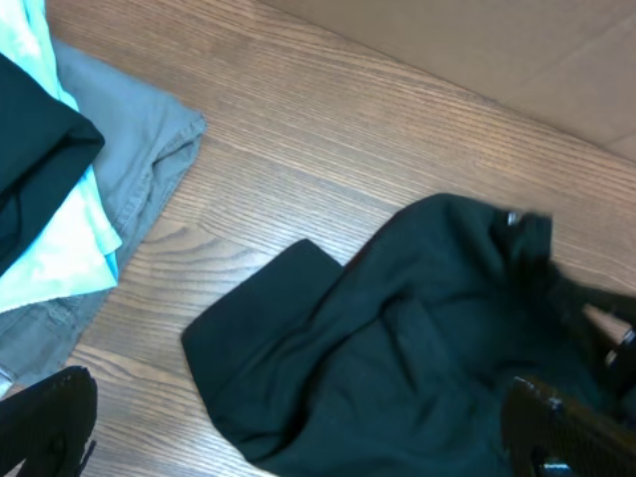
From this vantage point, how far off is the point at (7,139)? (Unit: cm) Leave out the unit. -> 24.6
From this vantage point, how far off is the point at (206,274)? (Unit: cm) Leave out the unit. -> 38.5
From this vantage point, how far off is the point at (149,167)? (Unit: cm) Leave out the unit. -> 31.9
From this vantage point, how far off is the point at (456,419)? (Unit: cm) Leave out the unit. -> 41.1
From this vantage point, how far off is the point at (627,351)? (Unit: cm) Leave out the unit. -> 30.0
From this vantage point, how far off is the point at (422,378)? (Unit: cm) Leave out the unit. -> 40.5
